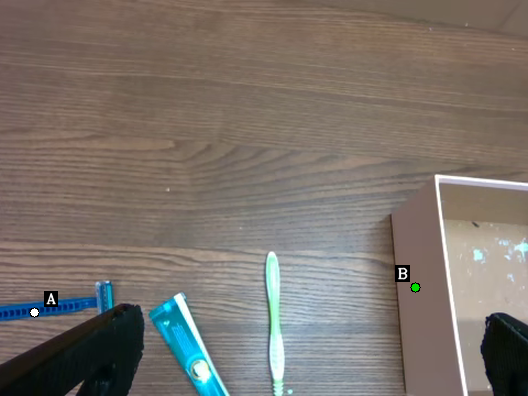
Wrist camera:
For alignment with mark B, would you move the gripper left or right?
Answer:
Right
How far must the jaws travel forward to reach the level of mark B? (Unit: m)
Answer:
0.195 m
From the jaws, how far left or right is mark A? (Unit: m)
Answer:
0.239 m left
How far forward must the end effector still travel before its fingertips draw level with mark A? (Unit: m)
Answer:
0.160 m
